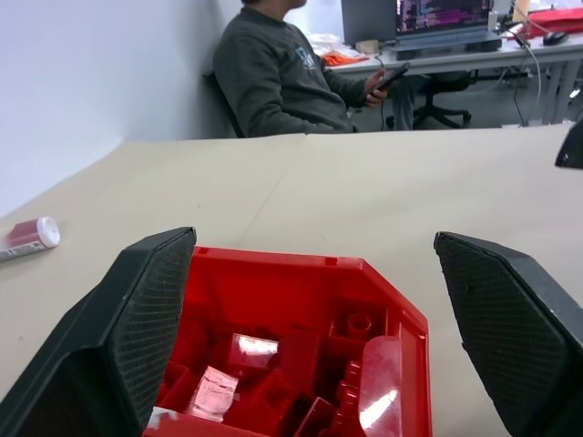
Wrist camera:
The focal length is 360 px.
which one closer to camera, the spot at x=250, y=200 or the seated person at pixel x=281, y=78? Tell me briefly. Should be the spot at x=250, y=200.
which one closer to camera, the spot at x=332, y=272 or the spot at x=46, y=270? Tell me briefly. Should be the spot at x=332, y=272.
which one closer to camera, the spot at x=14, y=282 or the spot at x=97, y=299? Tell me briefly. Should be the spot at x=97, y=299.
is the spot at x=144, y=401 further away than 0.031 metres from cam yes
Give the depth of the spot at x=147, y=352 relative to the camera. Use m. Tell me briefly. About 0.069 metres from the camera.
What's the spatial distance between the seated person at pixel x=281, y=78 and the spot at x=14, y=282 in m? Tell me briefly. I get 0.787 metres.
